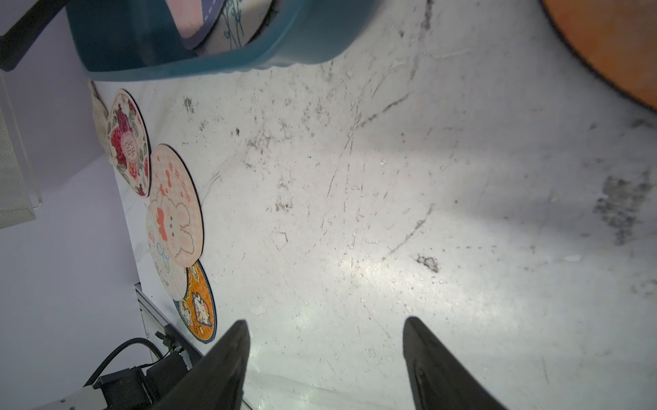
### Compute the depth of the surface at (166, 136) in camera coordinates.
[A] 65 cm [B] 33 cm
[B] 33 cm

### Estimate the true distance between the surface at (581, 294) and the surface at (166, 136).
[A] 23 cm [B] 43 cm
[B] 43 cm

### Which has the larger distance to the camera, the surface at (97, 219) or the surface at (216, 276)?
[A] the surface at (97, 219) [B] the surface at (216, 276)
[A] the surface at (97, 219)

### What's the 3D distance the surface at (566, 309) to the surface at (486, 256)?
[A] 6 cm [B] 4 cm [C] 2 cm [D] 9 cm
[B] 4 cm

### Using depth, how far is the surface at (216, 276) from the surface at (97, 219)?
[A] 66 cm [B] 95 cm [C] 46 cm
[C] 46 cm

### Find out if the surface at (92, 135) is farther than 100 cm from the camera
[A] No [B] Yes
[A] No

